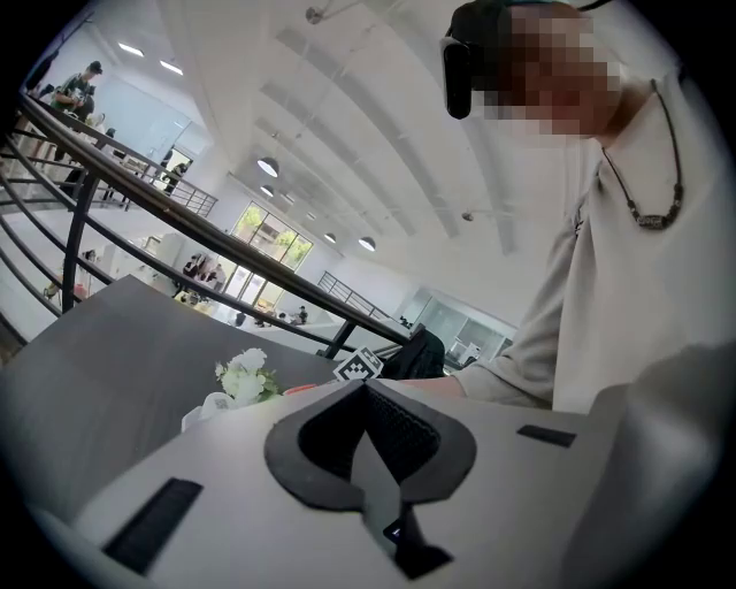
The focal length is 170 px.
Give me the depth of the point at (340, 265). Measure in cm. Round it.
712 cm
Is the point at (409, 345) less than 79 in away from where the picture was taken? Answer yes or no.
yes
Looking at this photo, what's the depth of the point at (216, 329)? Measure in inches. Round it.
18 in
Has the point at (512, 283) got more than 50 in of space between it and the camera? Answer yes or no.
yes
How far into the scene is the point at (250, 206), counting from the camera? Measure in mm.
5243 mm
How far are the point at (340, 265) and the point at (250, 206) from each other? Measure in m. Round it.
4.16 m
